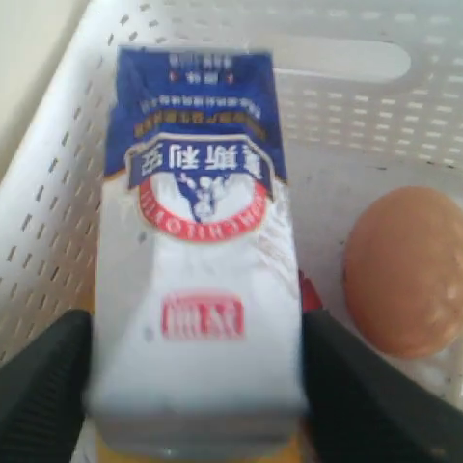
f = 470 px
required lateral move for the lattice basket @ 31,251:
left
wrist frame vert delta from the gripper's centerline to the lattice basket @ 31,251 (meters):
up: 0.010
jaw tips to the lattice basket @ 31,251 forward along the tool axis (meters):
0.035
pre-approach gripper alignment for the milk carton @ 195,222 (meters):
left: 0.001, up: 0.035
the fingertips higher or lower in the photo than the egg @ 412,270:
lower
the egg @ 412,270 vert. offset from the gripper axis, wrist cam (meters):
up: 0.006
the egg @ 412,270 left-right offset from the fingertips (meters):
right: 0.066
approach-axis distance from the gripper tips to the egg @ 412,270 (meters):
0.030
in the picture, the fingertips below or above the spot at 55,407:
above
